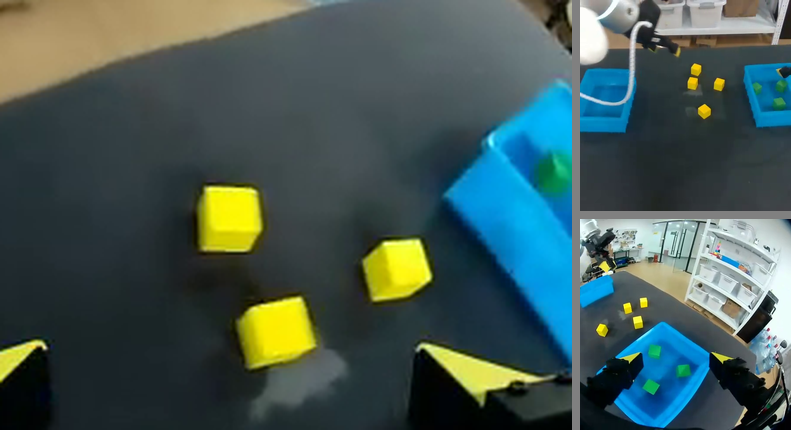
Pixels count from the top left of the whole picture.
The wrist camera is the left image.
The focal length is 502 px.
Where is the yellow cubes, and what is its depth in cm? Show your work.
Pixel: (276, 334)
Edges: (241, 341), (313, 323)
Size in pixels = √((313 - 241)² + (341 - 323)²) = 74 px
Physical size ≈ 4.0 cm
Depth = focal length × physical size / size in pixels = 502 × 4.0 / 74 = 27.1 cm
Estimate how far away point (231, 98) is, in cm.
38.5
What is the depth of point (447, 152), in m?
0.406
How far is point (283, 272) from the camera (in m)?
0.312
